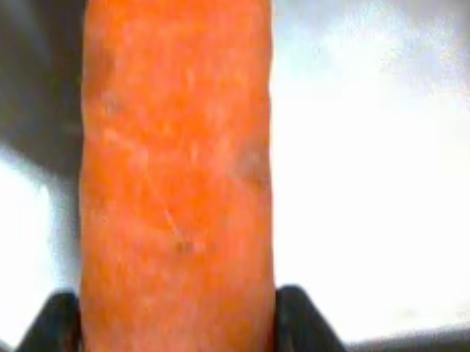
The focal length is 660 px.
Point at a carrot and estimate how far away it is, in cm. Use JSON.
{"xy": [177, 278], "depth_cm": 7.4}
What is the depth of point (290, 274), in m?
0.13
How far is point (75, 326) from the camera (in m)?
0.08
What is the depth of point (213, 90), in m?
0.07
